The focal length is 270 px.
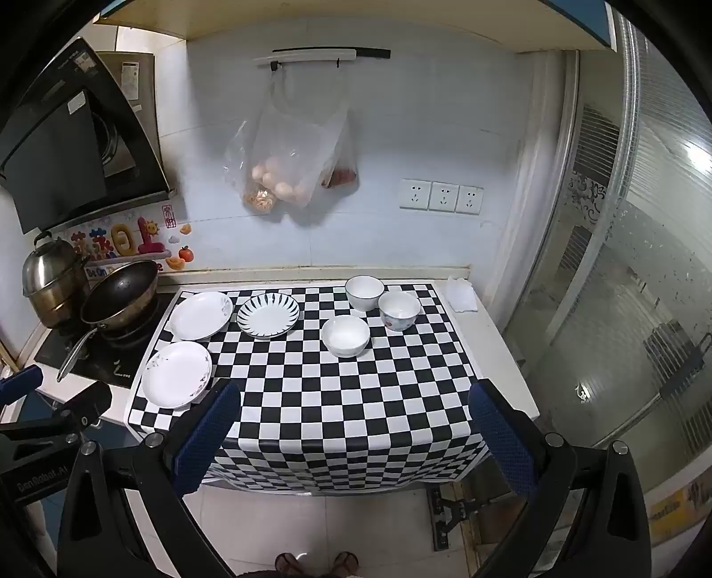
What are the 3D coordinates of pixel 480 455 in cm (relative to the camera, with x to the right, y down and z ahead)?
(32.0, 39.9, 56.3)

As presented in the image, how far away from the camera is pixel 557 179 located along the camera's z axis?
1.735 ft

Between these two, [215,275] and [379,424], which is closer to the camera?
[379,424]

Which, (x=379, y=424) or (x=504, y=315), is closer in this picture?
(x=379, y=424)

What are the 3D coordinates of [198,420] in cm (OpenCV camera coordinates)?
(-5.5, 4.2, 7.8)

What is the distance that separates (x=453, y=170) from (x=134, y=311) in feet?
3.180

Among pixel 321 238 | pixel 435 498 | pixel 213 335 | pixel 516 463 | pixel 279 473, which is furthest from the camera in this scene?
pixel 435 498

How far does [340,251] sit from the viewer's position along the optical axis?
846 mm

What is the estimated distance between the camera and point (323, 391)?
0.566m

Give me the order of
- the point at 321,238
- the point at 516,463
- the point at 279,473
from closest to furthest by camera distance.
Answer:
the point at 516,463 → the point at 279,473 → the point at 321,238

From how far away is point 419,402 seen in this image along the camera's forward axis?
21.56 inches

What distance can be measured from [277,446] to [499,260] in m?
0.793

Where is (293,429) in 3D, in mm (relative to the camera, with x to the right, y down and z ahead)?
(-123, 256, 489)

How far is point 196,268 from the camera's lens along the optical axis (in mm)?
832

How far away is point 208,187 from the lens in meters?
0.658

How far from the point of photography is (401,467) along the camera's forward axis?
556 mm

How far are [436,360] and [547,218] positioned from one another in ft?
1.636

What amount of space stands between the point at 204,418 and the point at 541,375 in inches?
33.72

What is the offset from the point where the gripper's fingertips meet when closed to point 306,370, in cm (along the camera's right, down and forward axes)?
(-11.3, 12.5, 47.8)

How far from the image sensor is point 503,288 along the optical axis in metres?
0.787

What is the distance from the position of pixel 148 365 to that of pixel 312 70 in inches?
32.97

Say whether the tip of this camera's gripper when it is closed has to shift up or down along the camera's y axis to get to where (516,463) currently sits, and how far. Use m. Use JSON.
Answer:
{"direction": "down", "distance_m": 0.018}

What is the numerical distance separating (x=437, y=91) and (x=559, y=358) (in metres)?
0.785

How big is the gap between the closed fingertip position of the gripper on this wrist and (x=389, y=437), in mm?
428

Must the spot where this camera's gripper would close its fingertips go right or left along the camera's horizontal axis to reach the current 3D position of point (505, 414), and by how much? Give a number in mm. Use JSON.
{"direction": "right", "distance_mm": 54}

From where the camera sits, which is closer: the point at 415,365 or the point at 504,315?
the point at 415,365

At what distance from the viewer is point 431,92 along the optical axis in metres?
0.535
